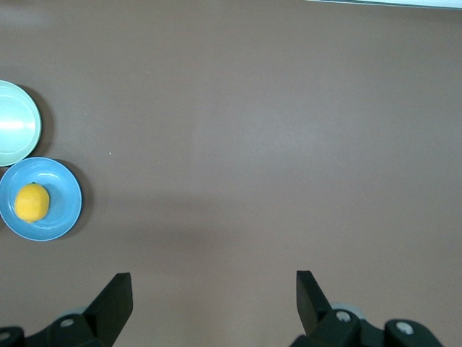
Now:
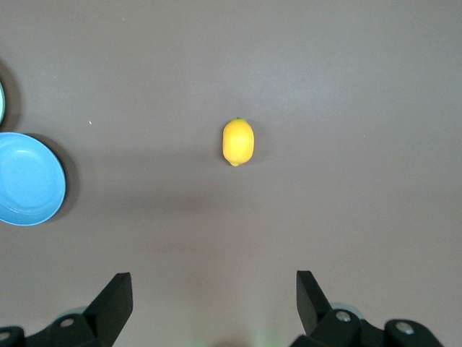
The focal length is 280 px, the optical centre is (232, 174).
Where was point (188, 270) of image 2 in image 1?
[183, 292]
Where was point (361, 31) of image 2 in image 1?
[340, 93]
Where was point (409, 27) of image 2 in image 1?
[378, 93]
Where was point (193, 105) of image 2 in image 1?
[199, 144]
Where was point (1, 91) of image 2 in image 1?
[40, 122]
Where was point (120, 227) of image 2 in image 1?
[125, 247]
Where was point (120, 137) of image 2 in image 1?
[134, 167]
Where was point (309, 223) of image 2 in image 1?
[295, 253]
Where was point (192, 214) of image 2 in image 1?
[191, 239]
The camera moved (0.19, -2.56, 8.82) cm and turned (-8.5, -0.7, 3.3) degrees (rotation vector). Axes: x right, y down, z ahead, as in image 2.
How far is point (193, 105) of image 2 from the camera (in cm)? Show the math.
Same point in image 1: (199, 144)
Lens distortion: small
Corrected for the turn = (199, 144) rotated by (8.5, 0.7, -3.3) degrees = (199, 103)
Shift in x = 199 - 193 = 6 px, too small to triangulate
Depth ~ 56.3 cm
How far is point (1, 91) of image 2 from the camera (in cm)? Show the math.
Same point in image 1: (40, 122)
Lens distortion: small
Corrected for the turn = (40, 122) rotated by (8.5, 0.7, -3.3) degrees = (34, 90)
Shift in x = 34 - 1 = 33 px
Pixels from centre = 34 - 232 = -198 px
Depth = (focal length * move right - pixels from centre * move ahead) / shift = (280 * 0.19 - (-198) * 8.82) / 33 = (53.2 - (-1746.36)) / 33 = 1799.56 / 33 = 54.5 cm
